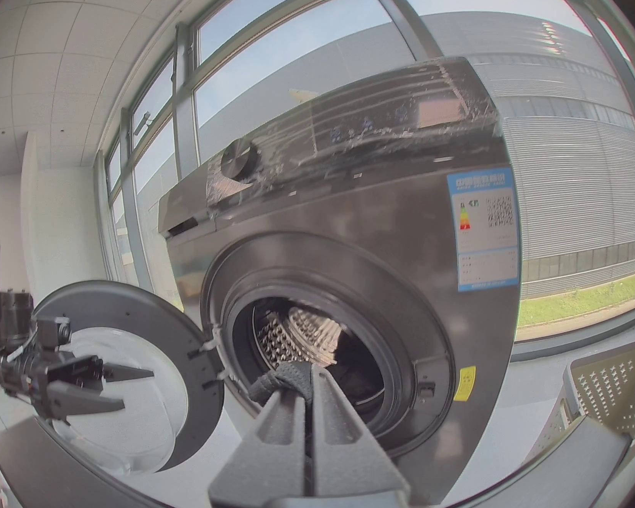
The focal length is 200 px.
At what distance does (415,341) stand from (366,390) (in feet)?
0.819

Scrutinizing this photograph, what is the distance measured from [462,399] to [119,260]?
3.645 metres

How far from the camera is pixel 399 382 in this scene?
220 millimetres

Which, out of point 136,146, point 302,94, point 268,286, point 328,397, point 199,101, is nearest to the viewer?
point 328,397

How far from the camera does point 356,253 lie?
21.2 centimetres

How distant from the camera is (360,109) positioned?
17.6 centimetres

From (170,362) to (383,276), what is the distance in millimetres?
401

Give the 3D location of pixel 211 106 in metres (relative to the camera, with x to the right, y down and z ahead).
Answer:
(-0.743, -1.072, 1.121)

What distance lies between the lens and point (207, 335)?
14.58 inches

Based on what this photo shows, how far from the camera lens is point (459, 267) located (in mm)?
170

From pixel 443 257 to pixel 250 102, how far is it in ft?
4.438

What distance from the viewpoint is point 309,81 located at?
849 mm

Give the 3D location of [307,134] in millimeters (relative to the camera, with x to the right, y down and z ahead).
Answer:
(-9, -132, 202)

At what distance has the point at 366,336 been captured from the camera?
0.227 meters

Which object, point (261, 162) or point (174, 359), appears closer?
point (261, 162)

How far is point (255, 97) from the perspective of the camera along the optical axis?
3.237ft

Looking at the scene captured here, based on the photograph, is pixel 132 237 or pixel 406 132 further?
pixel 132 237

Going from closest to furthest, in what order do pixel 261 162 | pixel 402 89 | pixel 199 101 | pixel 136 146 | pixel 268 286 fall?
pixel 402 89 < pixel 261 162 < pixel 268 286 < pixel 199 101 < pixel 136 146

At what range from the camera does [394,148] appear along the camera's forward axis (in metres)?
0.168

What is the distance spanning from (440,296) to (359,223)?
11.2 cm

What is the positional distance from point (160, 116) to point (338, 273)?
2204mm

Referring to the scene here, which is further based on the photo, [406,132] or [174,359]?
[174,359]

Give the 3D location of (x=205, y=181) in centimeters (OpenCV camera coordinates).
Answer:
(-17.7, -11.7, 28.1)
